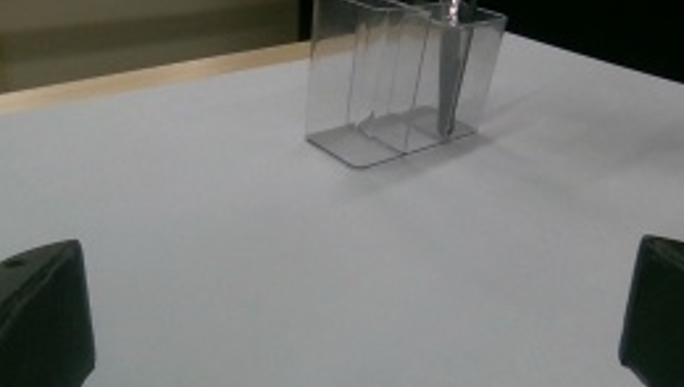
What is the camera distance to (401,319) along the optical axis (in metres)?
0.252

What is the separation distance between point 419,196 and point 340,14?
4.64 inches

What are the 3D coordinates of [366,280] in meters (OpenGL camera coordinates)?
(0.011, -0.042, -0.274)

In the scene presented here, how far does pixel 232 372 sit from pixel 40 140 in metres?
0.234

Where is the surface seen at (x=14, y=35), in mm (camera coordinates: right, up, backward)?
(-793, 382, -1342)

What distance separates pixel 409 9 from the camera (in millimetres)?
329

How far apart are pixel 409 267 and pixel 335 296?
0.045 metres

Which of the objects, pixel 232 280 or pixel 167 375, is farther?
pixel 232 280

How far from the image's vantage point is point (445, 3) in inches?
16.21

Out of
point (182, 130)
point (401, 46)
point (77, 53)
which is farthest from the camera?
point (77, 53)

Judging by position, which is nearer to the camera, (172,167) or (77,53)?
(172,167)

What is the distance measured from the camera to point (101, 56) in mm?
1505

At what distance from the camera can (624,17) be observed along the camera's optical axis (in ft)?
3.124

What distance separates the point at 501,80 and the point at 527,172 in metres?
0.186

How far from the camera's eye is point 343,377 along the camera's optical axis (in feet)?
0.719

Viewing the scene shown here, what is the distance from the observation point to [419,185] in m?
0.360

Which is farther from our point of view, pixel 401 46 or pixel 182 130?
pixel 182 130

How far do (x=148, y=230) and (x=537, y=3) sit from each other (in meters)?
0.960

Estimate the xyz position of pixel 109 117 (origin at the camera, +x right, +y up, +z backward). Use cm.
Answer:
(-16.6, 5.4, -39.8)

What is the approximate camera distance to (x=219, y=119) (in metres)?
0.414

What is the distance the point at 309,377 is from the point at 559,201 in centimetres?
21.5

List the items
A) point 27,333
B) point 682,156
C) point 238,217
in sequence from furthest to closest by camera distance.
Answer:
point 682,156 > point 238,217 > point 27,333

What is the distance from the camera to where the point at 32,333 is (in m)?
0.070
